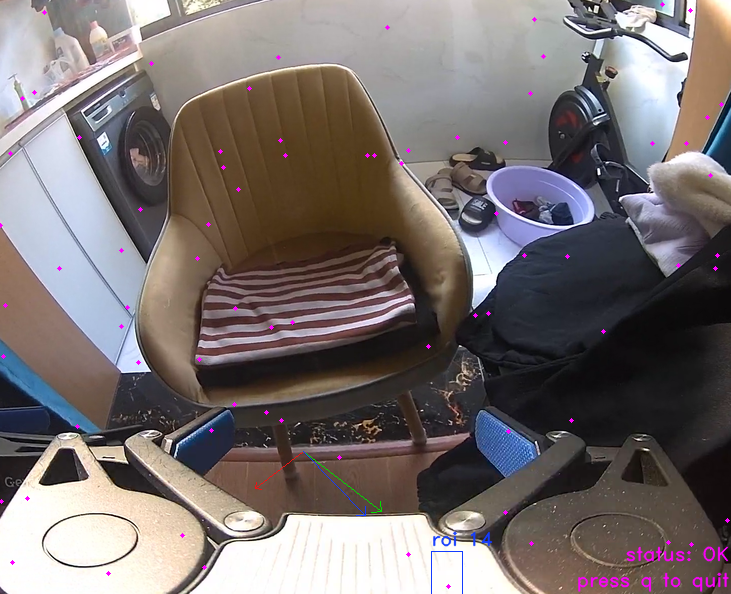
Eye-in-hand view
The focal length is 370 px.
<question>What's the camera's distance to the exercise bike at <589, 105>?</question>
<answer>The camera is 1.256m from the exercise bike at <589, 105>.</answer>
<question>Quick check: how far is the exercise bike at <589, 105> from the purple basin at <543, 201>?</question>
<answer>Looks like 0.524m.</answer>
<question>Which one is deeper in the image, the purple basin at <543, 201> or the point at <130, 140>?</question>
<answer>the purple basin at <543, 201></answer>
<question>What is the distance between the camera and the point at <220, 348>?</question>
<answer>Somewhere near 0.621m.</answer>
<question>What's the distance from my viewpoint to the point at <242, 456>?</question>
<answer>About 0.965m from the camera.</answer>
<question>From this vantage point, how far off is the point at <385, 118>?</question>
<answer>Depth: 1.805m.</answer>
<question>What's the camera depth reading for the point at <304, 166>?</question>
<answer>About 0.771m.</answer>
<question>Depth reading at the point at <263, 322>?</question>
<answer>It's 0.660m away.</answer>
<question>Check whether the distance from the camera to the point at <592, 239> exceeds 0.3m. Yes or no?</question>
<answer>yes</answer>
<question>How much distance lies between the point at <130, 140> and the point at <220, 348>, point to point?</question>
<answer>About 1.277m apart.</answer>
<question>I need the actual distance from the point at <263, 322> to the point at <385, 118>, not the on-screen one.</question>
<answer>The distance is about 1.532m.</answer>
